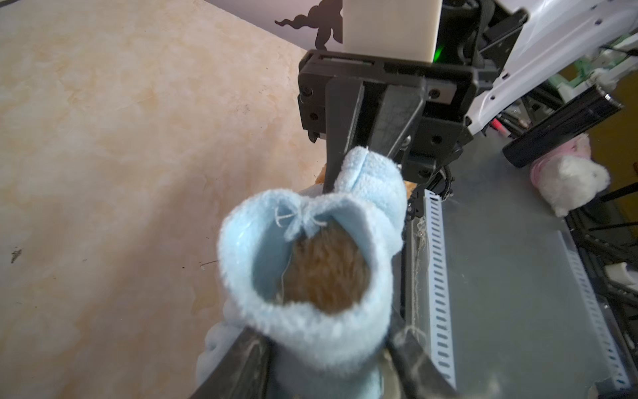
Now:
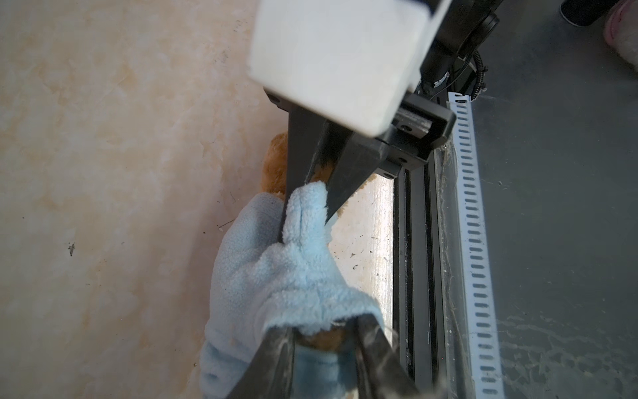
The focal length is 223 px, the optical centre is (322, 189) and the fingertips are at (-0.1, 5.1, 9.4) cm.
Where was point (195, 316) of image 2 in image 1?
[147, 367]
